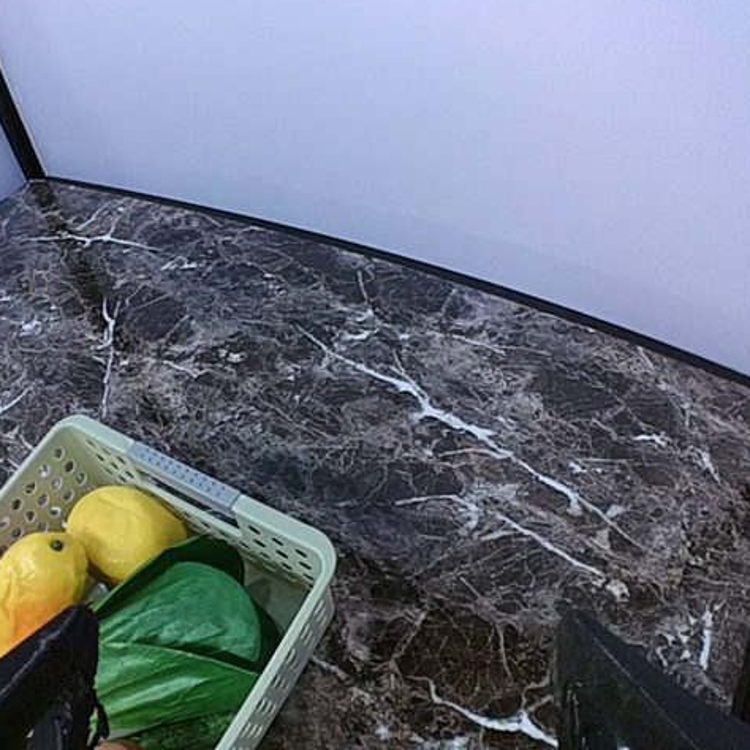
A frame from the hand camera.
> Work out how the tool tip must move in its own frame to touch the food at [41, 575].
15.5 cm to the left, 12.3 cm down, 12.0 cm forward
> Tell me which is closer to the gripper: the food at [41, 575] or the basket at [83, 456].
the food
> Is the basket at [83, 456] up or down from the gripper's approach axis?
down
